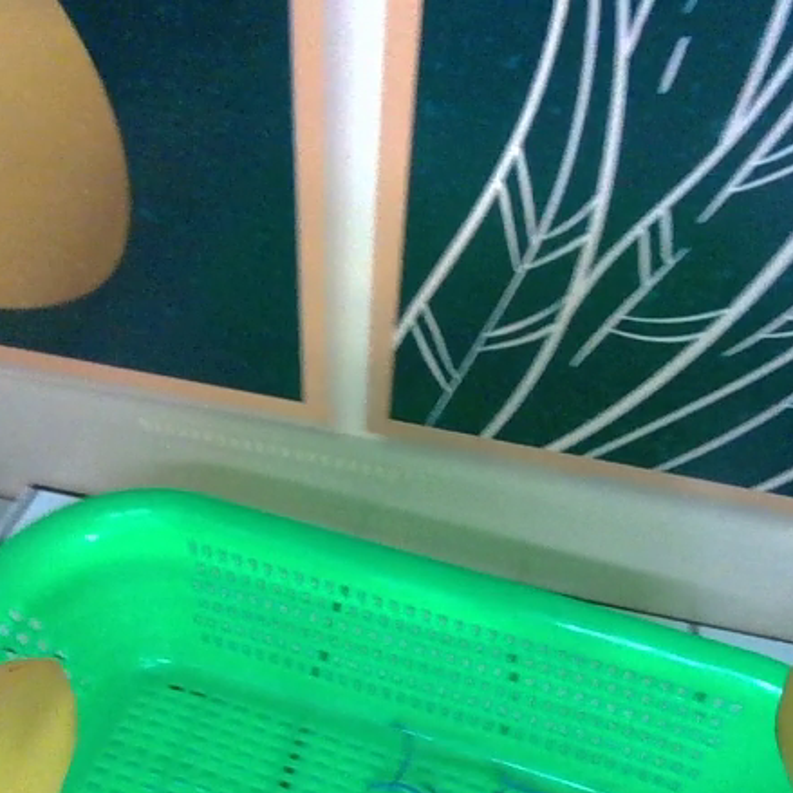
Give the horizontal offset in the image from the fingertips to the green basket near (382, 578). Answer in inches. Tell me briefly. 0.6 in left or so.
What is the depth gap between the gripper fingertips and the green basket near (382, 578), along the approach direction only (inches)? Tell me briefly. I'd say 6.9 in.
